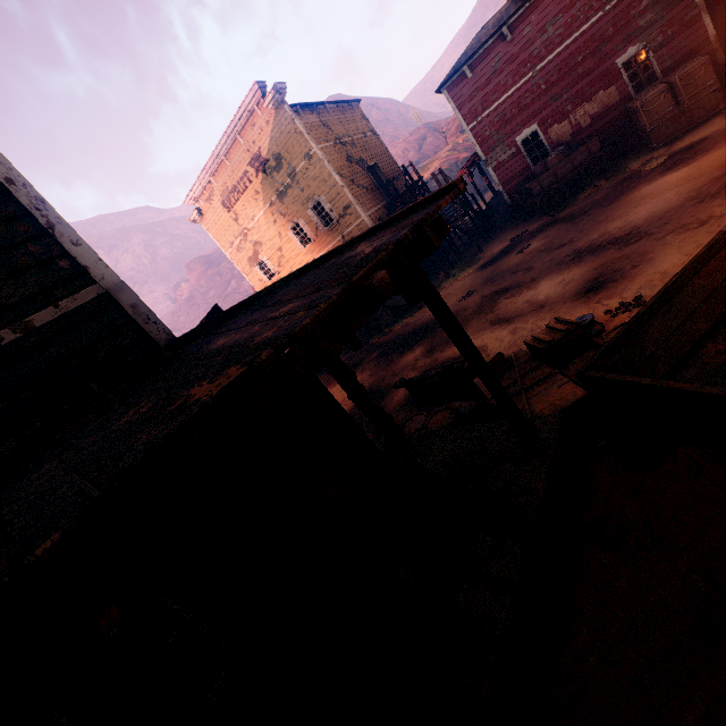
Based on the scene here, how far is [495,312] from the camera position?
35.3ft

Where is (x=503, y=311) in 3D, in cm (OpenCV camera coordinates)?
(403, -149, 1045)

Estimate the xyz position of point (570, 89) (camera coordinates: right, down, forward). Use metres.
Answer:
(8.40, -11.12, 14.73)

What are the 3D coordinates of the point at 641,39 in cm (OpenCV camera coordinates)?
(1017, -1182, 1325)

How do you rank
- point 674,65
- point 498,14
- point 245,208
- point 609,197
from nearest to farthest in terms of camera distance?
1. point 609,197
2. point 674,65
3. point 498,14
4. point 245,208

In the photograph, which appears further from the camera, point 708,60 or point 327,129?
point 327,129

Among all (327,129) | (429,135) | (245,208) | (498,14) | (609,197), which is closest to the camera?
(609,197)

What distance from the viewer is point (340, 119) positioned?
21047 mm

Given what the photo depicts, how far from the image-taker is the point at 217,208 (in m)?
22.7

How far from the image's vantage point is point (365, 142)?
22328 mm

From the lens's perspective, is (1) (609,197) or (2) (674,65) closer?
(1) (609,197)

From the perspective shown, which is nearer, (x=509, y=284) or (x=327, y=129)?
(x=509, y=284)

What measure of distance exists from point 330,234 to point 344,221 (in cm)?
118

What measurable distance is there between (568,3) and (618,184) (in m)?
7.14

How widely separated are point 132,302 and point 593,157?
1716 centimetres

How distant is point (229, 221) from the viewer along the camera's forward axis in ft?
75.1

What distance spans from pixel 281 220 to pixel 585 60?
51.2 feet

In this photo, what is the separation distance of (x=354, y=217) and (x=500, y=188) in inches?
291

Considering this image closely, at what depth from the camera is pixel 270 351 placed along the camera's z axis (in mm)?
1784

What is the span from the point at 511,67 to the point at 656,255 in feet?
41.1

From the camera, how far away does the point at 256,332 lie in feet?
7.47

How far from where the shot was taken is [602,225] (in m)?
10.8

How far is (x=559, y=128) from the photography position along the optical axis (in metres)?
15.5
